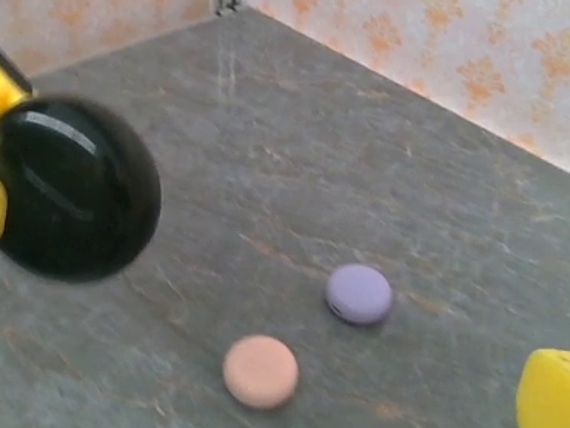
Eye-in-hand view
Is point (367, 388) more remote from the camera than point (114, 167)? Yes
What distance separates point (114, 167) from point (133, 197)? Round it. 1 cm
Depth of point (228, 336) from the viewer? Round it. 45 cm
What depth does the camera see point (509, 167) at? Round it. 63 cm
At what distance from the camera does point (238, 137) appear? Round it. 63 cm
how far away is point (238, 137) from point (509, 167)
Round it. 28 cm
